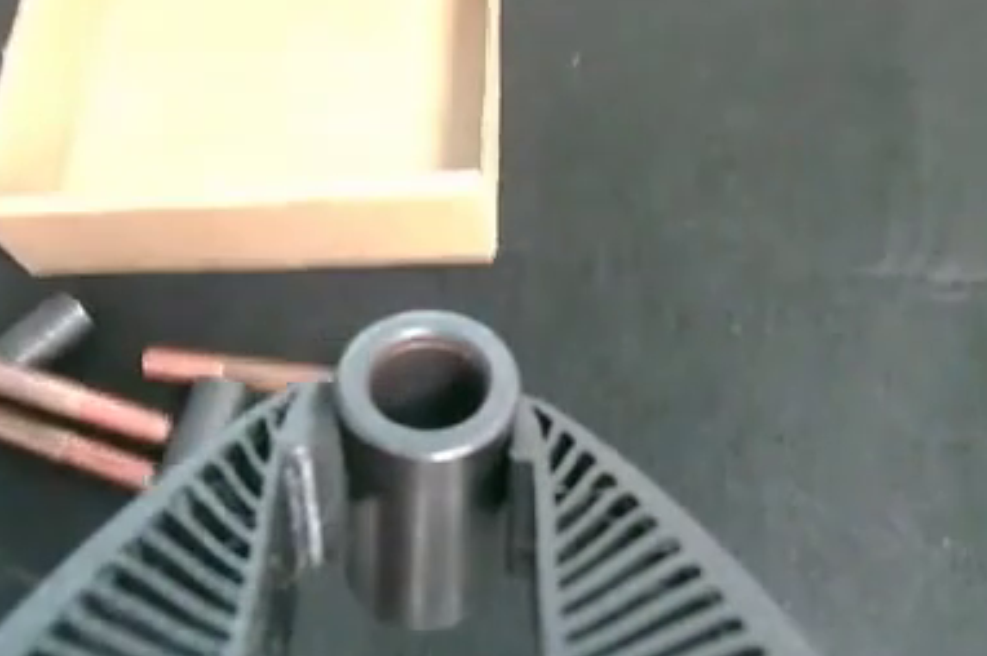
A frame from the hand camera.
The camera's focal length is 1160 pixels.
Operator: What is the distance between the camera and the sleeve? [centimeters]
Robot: Estimated at 12.3 centimetres.
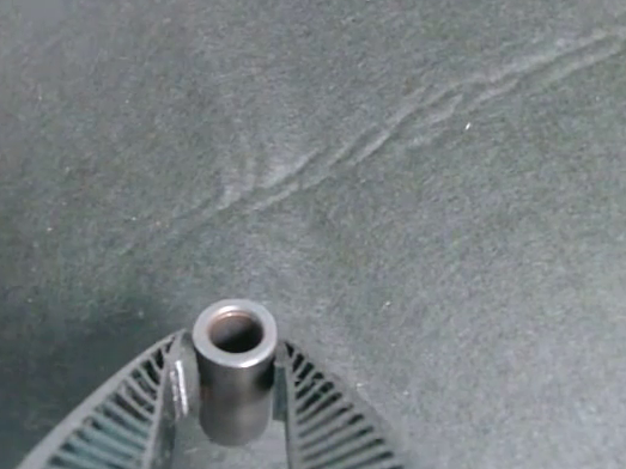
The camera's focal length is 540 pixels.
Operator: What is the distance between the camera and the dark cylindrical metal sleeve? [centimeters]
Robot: Estimated at 12.7 centimetres.
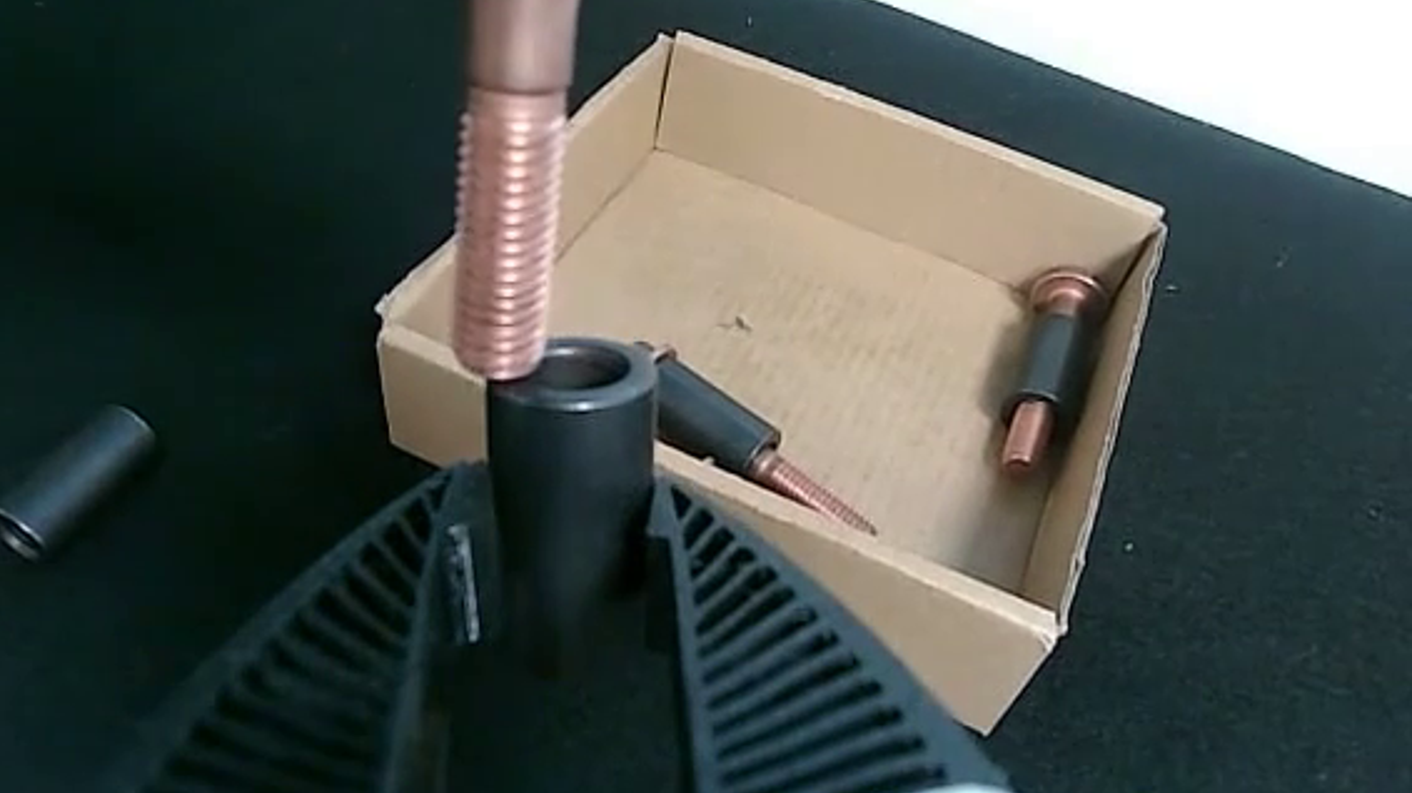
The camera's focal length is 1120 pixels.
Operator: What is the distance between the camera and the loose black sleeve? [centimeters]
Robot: Estimated at 24.8 centimetres.
